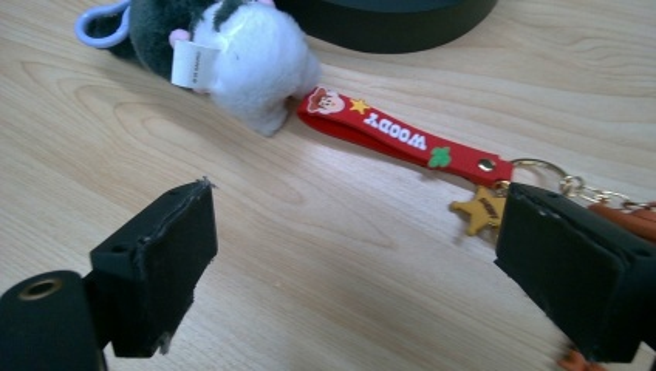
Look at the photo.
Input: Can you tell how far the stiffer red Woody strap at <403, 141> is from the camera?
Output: 6.5 inches.
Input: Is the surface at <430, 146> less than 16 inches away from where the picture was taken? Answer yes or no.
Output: yes
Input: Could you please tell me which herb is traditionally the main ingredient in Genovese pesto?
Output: Fresh basil
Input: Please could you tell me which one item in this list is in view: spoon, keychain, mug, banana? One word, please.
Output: Keychain
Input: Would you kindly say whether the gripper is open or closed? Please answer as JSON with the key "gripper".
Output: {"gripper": "open"}
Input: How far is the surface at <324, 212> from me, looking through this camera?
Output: 6.5 inches, roughly.
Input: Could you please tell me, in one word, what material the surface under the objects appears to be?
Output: Wood
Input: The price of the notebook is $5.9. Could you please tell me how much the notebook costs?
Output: The notebook costs $5.9.
